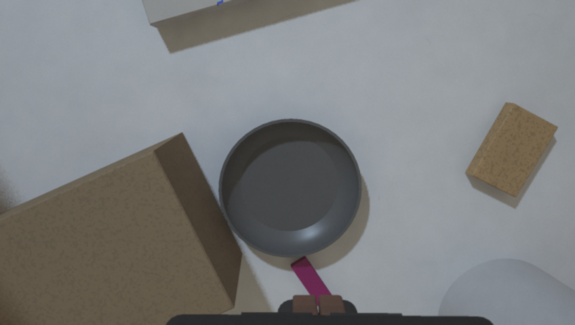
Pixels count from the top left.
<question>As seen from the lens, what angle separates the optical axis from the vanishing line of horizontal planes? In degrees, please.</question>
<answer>79°</answer>
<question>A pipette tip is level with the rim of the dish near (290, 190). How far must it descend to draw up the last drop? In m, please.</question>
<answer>0.014 m</answer>
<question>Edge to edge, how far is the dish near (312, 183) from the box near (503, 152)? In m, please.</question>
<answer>0.076 m</answer>
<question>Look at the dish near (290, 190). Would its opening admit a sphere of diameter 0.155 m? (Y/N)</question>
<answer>N</answer>
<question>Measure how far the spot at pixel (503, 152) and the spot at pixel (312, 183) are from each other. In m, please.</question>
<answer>0.129 m</answer>
